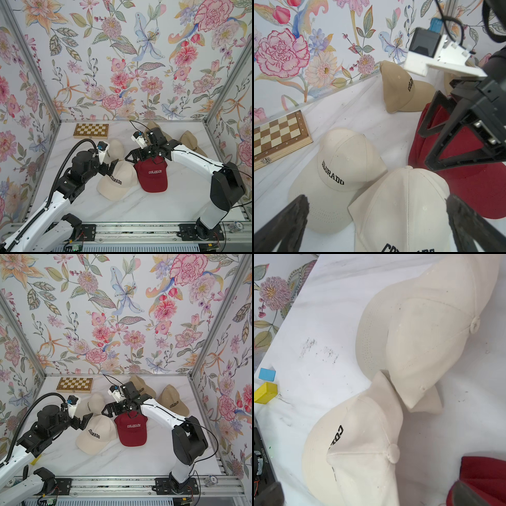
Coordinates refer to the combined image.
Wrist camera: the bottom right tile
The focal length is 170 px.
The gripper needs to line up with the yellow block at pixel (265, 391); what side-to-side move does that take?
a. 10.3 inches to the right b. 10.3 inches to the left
b.

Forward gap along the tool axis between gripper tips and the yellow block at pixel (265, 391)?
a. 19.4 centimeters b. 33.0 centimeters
b.

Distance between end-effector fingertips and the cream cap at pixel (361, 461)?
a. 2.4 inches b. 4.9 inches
a.

